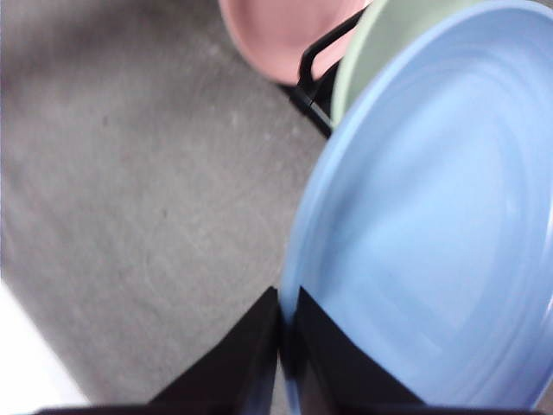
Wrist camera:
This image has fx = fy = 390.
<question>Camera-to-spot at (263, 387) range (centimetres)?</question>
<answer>The camera depth at the spot at (263, 387) is 9.0 centimetres.</answer>
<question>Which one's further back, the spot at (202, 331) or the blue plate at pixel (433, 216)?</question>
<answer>Between the spot at (202, 331) and the blue plate at pixel (433, 216), the one lying at greater depth is the spot at (202, 331).</answer>
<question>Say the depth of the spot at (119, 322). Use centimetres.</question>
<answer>The range from the camera to the spot at (119, 322) is 34.3 centimetres.</answer>
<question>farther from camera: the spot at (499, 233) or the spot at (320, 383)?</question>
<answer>Seen from the camera, of the spot at (499, 233) and the spot at (320, 383) the further one is the spot at (499, 233).</answer>
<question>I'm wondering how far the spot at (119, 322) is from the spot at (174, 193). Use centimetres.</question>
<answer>The actual distance between the spot at (174, 193) and the spot at (119, 322) is close to 12.6 centimetres.</answer>
